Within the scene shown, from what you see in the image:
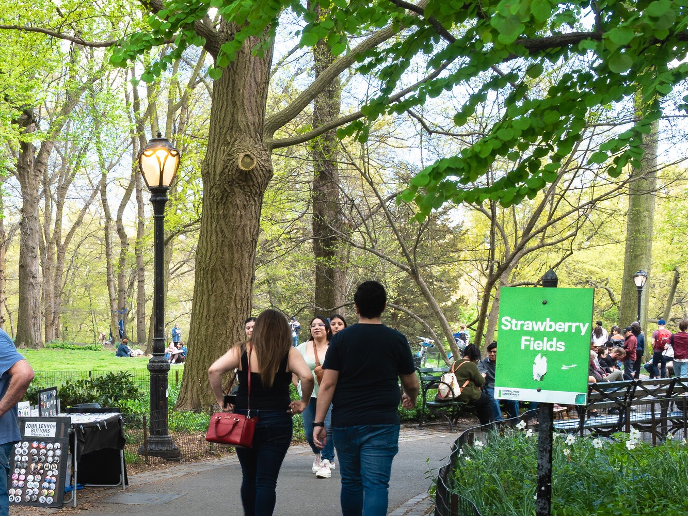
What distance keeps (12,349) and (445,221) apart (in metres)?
23.1

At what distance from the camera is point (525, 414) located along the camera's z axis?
393 inches

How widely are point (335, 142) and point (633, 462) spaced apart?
38.6 feet

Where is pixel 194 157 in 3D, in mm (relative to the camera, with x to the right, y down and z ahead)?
(-4576, -3084, 25860)

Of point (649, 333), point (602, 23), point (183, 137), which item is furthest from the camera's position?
point (649, 333)

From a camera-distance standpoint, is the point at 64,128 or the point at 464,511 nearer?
the point at 464,511

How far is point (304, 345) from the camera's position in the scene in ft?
32.0

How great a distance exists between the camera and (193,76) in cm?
3410

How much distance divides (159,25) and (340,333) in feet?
9.11

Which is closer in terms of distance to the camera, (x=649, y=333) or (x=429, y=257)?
(x=429, y=257)

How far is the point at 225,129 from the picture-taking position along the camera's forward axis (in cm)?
1374

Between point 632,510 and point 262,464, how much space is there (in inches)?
103

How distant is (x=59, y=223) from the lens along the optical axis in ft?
156

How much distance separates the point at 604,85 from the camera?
5188 mm

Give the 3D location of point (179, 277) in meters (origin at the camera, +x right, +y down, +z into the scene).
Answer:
(-11.32, 1.33, 58.26)

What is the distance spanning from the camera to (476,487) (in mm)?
6547

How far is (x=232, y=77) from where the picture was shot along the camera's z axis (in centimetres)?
1387

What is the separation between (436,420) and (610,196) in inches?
211

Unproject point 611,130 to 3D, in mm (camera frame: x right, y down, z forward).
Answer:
(4752, -2278, 15409)

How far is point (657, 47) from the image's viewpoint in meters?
4.93

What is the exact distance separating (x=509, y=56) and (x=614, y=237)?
37947 millimetres

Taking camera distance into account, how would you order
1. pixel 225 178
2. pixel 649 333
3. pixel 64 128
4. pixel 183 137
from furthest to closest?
pixel 649 333, pixel 64 128, pixel 183 137, pixel 225 178
